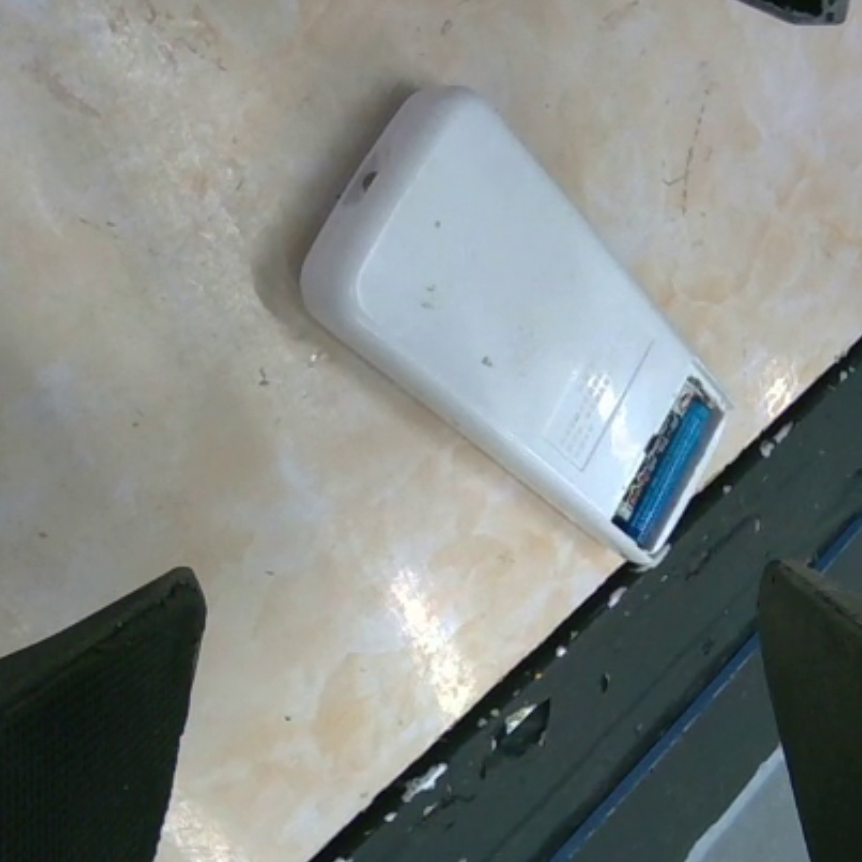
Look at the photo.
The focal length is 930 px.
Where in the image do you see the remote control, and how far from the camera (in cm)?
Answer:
(508,347), 19.6 centimeters
